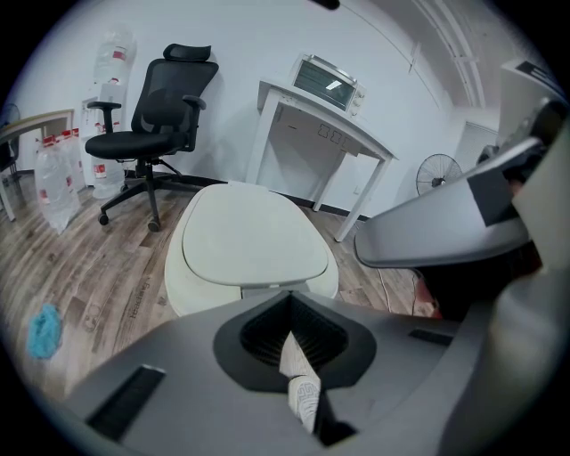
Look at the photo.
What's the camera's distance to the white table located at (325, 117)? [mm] 499 mm.
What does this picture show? A fisheye view from a robot shows a closed cream toilet-like seat on a wood-look floor, with a black office chair, a toaster oven on a white table and a fan in the room.
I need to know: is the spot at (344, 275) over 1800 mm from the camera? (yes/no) No.
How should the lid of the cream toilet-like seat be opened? Lift it gently by its edge.
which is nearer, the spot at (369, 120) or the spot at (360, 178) The spot at (369, 120).
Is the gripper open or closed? It's hard to tell from this view.
